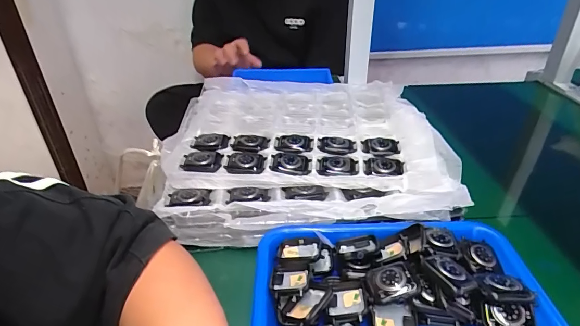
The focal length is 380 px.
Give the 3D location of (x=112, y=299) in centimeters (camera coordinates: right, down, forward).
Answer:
(-13.2, 10.1, 27.9)

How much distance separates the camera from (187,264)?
315mm

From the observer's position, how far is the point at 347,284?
1.139 feet

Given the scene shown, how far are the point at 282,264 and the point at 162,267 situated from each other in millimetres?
120

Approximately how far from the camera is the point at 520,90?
0.83 metres

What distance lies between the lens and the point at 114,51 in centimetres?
133.5

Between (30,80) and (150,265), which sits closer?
(150,265)

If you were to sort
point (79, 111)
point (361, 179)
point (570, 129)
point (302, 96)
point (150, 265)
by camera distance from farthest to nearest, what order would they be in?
point (79, 111), point (570, 129), point (302, 96), point (361, 179), point (150, 265)

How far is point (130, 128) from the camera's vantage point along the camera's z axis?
55.31 inches

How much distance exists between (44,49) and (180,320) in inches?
56.89

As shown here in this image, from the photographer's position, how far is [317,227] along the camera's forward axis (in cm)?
40.2

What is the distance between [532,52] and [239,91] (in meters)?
1.12

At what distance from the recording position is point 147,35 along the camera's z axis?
1300 millimetres

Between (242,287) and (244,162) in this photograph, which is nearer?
(242,287)

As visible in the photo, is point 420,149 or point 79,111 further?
point 79,111

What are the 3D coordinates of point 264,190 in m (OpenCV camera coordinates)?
(-0.030, 0.032, 0.432)

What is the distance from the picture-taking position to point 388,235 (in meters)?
0.39

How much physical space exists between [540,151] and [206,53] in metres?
0.83

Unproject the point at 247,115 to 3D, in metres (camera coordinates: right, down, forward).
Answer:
(-0.065, -0.072, 0.575)

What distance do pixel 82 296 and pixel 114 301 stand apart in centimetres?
2.7

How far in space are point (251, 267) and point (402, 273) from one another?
15.6 centimetres

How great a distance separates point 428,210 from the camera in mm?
401

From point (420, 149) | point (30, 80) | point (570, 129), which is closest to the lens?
point (420, 149)
